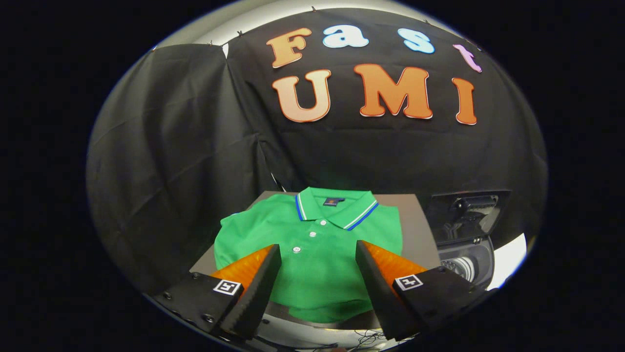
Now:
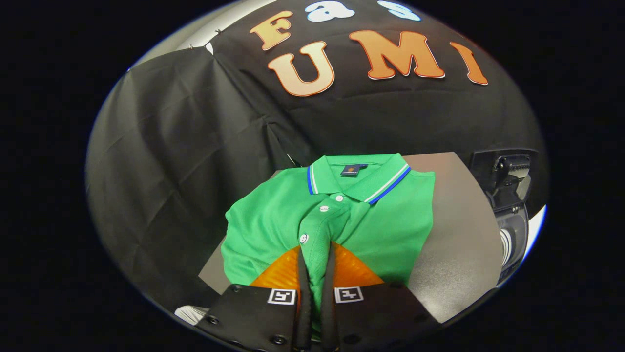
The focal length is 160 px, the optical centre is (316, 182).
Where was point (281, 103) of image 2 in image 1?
[276, 124]
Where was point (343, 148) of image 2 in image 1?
[324, 175]
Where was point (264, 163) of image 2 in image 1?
[249, 178]
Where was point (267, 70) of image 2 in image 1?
[270, 88]
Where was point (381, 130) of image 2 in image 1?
[361, 163]
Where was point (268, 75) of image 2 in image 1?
[270, 94]
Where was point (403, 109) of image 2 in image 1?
[385, 145]
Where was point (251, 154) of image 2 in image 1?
[238, 167]
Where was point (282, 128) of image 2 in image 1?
[271, 147]
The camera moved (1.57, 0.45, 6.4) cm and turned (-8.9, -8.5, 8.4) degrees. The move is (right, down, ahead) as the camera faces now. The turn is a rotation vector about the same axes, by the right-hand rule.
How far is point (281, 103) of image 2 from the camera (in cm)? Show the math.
Same point in image 1: (276, 124)
Lens distortion: too large to triangulate
Depth by eye: about 80.5 cm
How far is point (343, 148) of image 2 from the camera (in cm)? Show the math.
Same point in image 1: (324, 175)
Lens distortion: small
Without the rotation = (324, 175) rotated by (8.9, 8.5, -8.4) degrees = (345, 146)
Shift in x = 345 - 343 = 2 px, too small to triangulate
Depth by eye: about 90.8 cm
